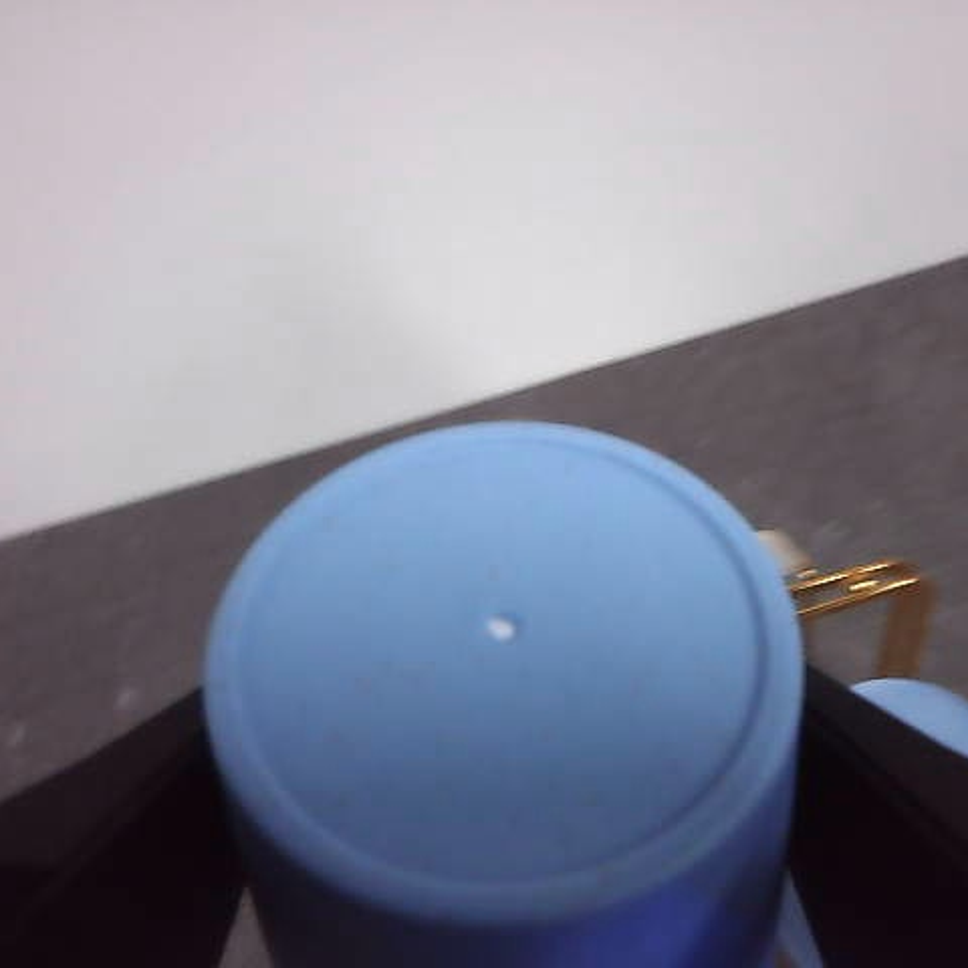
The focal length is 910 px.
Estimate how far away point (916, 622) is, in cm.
39.7
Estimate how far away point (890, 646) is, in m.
0.41
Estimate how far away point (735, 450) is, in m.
0.69
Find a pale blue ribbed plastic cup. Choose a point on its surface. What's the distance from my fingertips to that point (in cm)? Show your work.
Where the fingertips would meet: at (514, 670), depth ≈ 13.3 cm
Pale blue ribbed plastic cup: at (503, 676), depth ≈ 8.6 cm
Forward = object depth - fingertip depth = 8.6 - 13.3 = -4.7 cm
Right of the fingertips ≈ -0.1 cm
Down from the fingertips ≈ -0.9 cm
Total distance = sqrt(forward^2 + right^2 + down^2) = sqrt((-4.7)^2 + (-0.1)^2 + (-0.9)^2) = 4.8 cm
